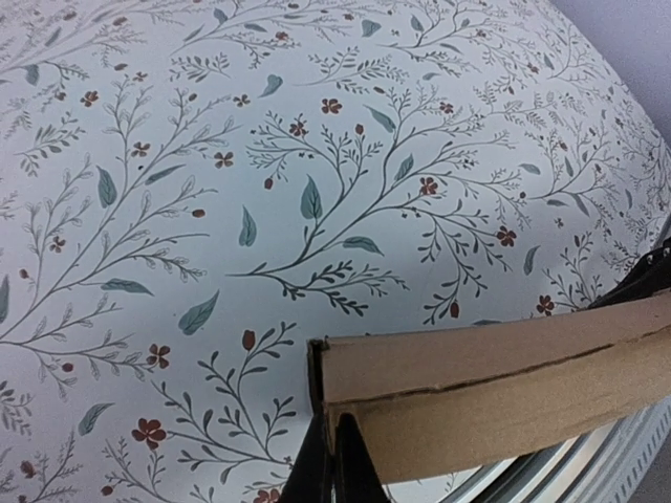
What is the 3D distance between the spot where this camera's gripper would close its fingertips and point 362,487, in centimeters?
3.4

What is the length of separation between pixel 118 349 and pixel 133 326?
0.017 meters

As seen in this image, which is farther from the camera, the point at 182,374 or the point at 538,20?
the point at 538,20

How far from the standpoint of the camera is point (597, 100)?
0.367m

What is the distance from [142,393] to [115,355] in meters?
0.027

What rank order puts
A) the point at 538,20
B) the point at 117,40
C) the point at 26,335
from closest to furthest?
1. the point at 26,335
2. the point at 117,40
3. the point at 538,20

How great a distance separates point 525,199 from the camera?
0.271 metres

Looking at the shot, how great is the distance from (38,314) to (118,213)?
8.7 centimetres

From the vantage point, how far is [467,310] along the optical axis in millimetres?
228

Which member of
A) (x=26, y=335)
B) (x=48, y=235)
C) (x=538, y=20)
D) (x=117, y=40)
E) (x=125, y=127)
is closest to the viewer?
(x=26, y=335)

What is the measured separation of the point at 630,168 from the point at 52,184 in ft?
1.950

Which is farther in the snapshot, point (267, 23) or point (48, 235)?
point (267, 23)

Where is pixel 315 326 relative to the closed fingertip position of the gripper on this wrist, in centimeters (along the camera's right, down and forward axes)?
(-1.0, -0.5, 11.3)

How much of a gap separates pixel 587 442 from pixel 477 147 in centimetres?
26.8

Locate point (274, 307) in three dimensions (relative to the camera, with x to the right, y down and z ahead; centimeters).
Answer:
(-3.4, 3.6, 20.5)

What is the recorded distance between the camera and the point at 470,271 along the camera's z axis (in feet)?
0.779

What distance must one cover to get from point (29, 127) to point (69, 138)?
0.051m

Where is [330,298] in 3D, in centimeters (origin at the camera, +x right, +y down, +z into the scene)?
(-0.1, 3.1, 21.3)

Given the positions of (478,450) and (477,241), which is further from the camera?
(477,241)

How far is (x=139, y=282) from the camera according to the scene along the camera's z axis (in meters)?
0.193

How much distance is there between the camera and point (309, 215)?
8.99 inches

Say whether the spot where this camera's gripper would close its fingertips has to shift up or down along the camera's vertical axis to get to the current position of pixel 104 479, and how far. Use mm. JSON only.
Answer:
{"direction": "down", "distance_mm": 85}

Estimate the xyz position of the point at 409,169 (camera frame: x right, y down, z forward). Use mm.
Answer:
(57, -57, 256)

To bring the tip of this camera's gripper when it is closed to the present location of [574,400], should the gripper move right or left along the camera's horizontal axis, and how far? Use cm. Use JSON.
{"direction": "right", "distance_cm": 9.6}

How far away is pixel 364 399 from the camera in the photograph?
8.5 centimetres

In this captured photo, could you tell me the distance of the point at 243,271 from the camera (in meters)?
0.208

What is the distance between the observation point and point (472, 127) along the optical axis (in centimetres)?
28.5
